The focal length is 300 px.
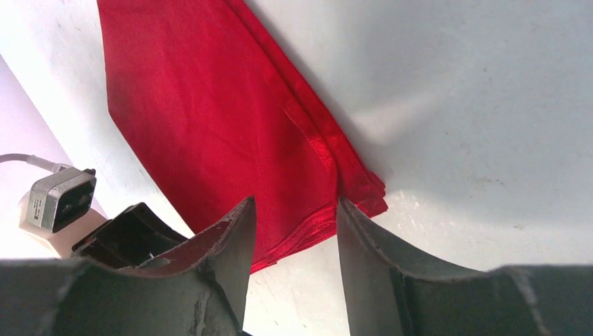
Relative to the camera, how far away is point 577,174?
0.308ft

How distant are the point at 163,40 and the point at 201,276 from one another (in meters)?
0.19

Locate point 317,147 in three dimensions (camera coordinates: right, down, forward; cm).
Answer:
(1.0, -1.1, 15.5)

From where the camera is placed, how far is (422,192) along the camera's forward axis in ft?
0.44

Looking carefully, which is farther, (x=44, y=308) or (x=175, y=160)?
(x=175, y=160)

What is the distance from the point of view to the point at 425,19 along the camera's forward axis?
10.1cm

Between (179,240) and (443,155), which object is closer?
(443,155)

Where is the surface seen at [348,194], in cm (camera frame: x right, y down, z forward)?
(2.6, 1.4, 15.8)

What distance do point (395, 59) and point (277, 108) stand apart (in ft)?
0.22

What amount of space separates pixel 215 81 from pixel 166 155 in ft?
0.42

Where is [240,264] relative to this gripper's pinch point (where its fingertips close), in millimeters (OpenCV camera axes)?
(-19, 17, -42)

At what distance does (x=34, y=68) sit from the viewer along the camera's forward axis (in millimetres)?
527

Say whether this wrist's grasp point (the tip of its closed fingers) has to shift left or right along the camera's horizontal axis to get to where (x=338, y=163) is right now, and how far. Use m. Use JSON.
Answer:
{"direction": "right", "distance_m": 0.022}

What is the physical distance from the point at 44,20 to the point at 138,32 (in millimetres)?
260

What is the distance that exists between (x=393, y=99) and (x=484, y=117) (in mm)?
34

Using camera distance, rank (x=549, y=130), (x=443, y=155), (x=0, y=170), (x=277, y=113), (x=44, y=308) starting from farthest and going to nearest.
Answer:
1. (x=0, y=170)
2. (x=277, y=113)
3. (x=443, y=155)
4. (x=549, y=130)
5. (x=44, y=308)

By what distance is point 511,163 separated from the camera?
105 mm

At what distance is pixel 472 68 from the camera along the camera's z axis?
0.10 meters

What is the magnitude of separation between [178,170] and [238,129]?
12.0cm

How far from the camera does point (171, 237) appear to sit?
30.1 cm

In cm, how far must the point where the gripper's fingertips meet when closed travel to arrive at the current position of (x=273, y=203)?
5.9

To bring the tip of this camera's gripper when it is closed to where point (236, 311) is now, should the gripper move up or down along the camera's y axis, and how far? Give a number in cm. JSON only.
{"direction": "down", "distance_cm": 3.2}

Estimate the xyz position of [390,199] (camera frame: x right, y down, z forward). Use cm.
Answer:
(4.5, 1.5, 14.8)

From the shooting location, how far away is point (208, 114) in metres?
0.21

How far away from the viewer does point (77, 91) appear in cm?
41.3

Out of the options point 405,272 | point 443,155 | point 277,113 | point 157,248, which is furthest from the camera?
point 157,248

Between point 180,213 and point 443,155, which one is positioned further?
point 180,213
